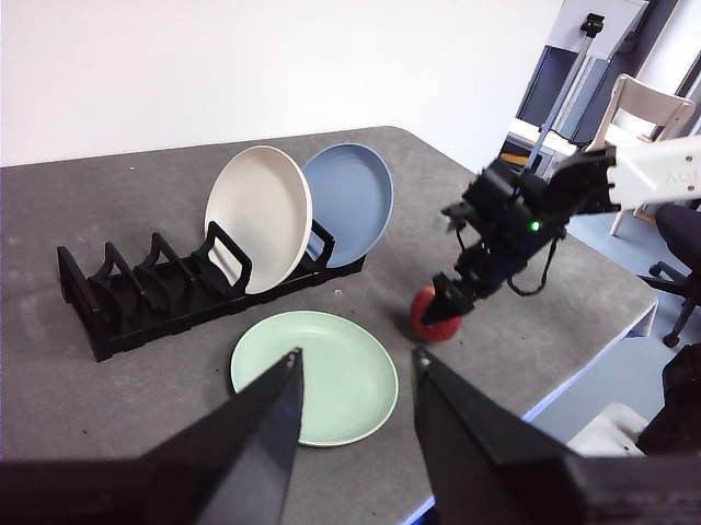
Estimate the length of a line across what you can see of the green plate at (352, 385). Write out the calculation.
Real size ≈ 19.7 cm
Edge pixels: (256, 324), (380, 425)
Size in the image = √((380 - 256)² + (425 - 324)²) = 160 px
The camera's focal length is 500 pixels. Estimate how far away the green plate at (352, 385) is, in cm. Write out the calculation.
Depth = focal length × real size / size in the image = 500 × 19.7 / 160 = 61.6 cm
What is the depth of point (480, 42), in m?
1.366
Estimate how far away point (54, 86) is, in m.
0.775
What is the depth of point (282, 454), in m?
0.107
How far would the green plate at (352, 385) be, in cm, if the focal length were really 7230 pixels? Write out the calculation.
Depth = focal length × real size / size in the image = 7230 × 19.7 / 160 = 890.2 cm
